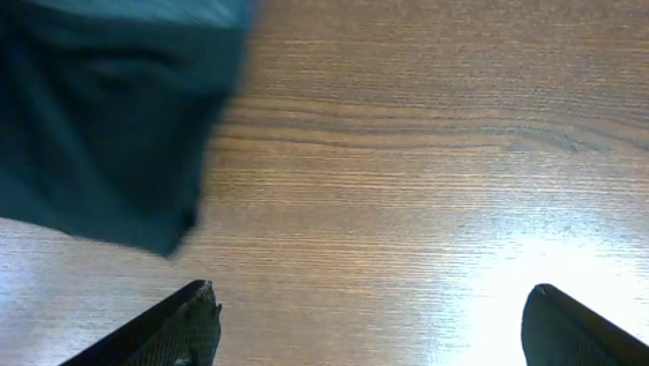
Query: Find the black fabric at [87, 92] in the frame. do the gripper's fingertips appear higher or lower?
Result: In the frame, the gripper's fingertips appear lower than the black fabric at [87, 92].
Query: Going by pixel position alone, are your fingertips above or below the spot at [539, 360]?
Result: The fingertips appear above the spot at [539, 360] in the frame.
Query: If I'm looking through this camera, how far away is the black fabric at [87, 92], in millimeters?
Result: 292 millimetres, roughly.
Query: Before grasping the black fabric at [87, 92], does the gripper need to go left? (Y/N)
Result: Y
